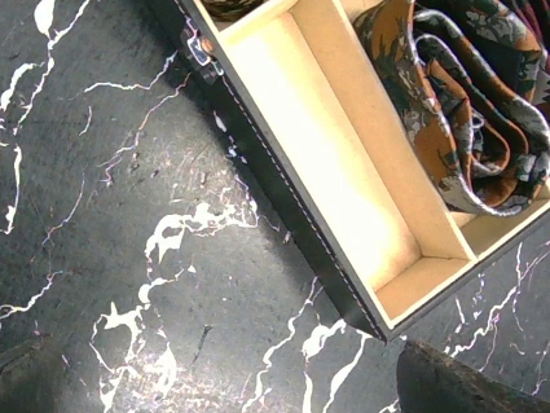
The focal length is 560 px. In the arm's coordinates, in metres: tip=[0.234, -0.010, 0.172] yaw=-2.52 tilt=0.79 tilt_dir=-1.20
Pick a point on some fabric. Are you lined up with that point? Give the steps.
Fabric: at (470, 124)
Spot straight below the gripper: (160, 282)
Error right in the picture ~ 0.128 m
Error up in the picture ~ 0.076 m
Picture right, in the arm's axes = (cos(yaw), sin(yaw)) = (cos(-2.52), sin(-2.52)) = (-0.813, -0.582)
Picture up, in the arm's axes = (-sin(yaw), cos(yaw)) = (0.582, -0.813)
Move = error right * picture right + error up * picture up = 0.128 * (-0.813, -0.582) + 0.076 * (0.582, -0.813) = (-0.060, -0.136) m
Target = tip + move = (0.234, -0.010) + (-0.060, -0.136) = (0.174, -0.146) m
Distance to move = sqrt((-0.060)**2 + (-0.136)**2) = 0.149 m
Lined up (within 0.02 m)? 0.149 >= 0.02, so no
